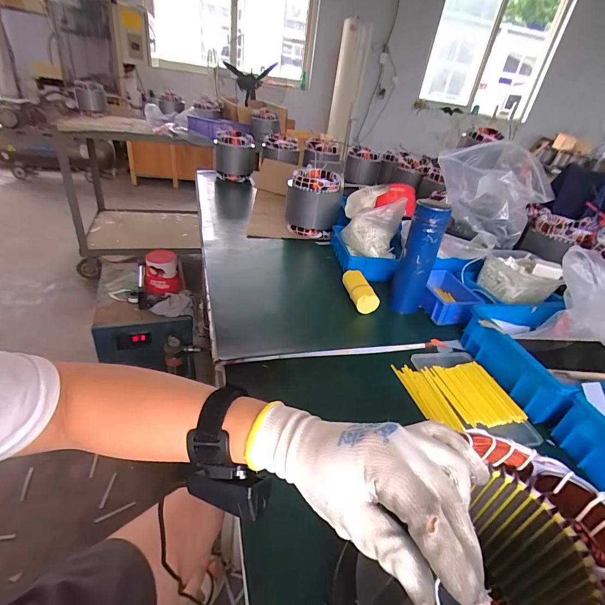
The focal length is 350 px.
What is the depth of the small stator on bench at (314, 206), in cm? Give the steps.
Edge pixels: (311, 166), (311, 237)
Actual span: about 20.4 cm
Span in the image = 237 - 166 = 71 px
Depth = focal length * actual span / span in the image = 350 * 20.4 / 71 = 100.6 cm
